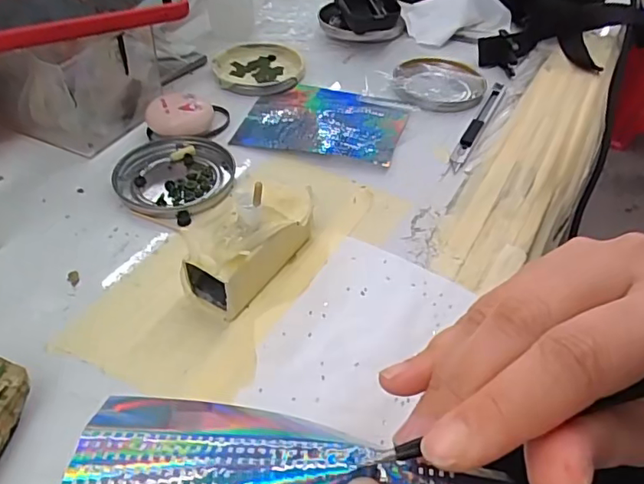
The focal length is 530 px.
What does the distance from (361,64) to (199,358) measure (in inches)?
13.19

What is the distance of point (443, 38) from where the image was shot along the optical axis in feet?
1.760

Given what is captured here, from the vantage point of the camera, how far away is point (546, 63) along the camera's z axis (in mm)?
492

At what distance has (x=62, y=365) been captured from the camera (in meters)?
0.264

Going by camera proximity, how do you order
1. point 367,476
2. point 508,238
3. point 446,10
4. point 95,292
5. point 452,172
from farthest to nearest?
1. point 446,10
2. point 452,172
3. point 508,238
4. point 95,292
5. point 367,476

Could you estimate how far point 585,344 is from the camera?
0.433 ft

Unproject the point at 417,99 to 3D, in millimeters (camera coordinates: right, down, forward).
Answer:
(79, -117, 435)

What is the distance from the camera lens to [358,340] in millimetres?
277

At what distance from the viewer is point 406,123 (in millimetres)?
423

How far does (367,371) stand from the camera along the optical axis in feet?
0.859

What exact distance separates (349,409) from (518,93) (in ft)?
1.104

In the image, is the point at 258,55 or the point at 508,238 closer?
the point at 508,238

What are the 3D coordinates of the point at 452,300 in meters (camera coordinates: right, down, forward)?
(0.072, 0.032, 0.295)

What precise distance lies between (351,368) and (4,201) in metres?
0.256

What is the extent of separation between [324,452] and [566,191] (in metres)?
0.296

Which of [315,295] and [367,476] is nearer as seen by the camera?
[367,476]

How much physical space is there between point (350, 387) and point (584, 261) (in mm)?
136

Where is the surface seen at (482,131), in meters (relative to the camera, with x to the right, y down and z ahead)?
(0.125, -0.085, 0.410)

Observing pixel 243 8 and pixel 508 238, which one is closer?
pixel 508 238

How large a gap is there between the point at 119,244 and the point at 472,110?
292mm

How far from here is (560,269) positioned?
152mm

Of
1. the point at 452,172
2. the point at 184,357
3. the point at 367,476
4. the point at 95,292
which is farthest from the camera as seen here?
the point at 452,172

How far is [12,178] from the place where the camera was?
0.367 metres
